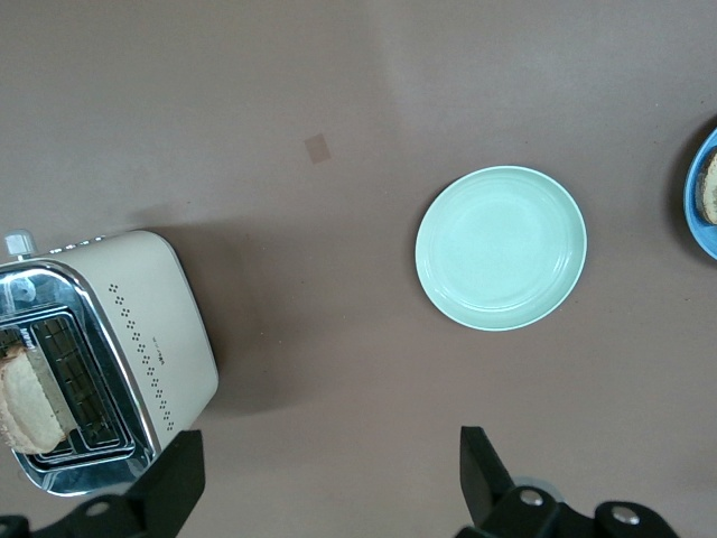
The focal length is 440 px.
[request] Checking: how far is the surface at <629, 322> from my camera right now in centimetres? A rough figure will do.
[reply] around 55 centimeters
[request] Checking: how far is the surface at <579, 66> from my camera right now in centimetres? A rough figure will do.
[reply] around 48 centimeters
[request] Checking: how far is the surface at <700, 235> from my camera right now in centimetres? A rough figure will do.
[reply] around 50 centimeters
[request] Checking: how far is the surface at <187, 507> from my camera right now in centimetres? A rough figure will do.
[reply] around 14 centimeters
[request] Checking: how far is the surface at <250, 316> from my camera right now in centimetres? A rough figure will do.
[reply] around 58 centimeters
